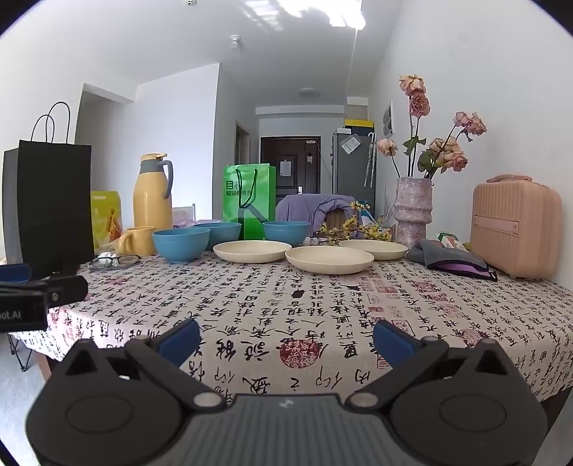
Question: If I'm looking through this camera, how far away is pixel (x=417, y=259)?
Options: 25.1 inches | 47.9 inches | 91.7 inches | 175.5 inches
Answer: 25.1 inches

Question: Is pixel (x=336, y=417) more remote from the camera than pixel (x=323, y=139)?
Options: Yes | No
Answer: No

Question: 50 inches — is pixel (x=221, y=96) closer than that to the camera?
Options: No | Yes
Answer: No

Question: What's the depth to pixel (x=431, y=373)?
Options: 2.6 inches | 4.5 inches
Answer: 2.6 inches

